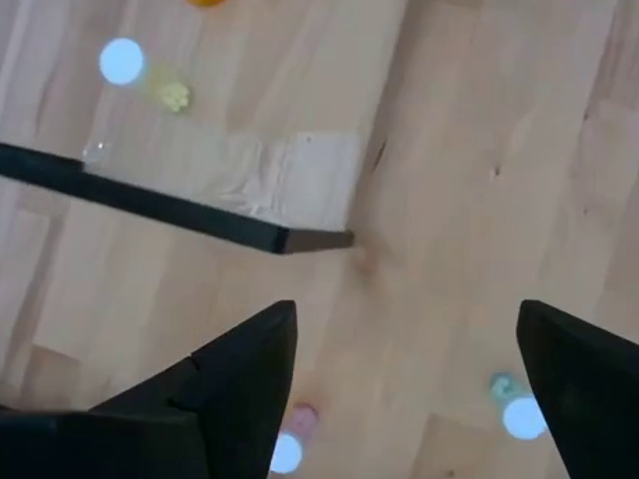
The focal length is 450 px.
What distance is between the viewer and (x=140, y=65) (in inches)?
10.54

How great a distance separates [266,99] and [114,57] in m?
0.093

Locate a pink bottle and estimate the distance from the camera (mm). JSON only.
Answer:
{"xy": [291, 444], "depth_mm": 290}

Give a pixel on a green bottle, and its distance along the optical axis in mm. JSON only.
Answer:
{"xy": [517, 408], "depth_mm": 262}

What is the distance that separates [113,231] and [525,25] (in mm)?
362

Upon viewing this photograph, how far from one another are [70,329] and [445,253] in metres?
0.313

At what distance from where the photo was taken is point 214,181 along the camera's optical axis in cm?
32.3

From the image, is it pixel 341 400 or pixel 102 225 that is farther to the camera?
pixel 102 225

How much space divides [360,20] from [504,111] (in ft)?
0.408

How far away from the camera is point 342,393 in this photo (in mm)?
345

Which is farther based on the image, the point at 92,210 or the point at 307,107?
the point at 92,210

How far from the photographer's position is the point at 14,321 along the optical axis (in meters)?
0.401

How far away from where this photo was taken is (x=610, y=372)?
6.6 cm

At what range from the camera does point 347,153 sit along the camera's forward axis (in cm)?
30.4

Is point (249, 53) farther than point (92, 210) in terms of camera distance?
No

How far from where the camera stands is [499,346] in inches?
12.71

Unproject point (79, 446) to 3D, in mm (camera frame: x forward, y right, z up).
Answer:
(41, -21, -18)

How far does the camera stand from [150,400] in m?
0.063

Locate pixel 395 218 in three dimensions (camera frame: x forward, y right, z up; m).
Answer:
(0.340, 0.058, 0.016)
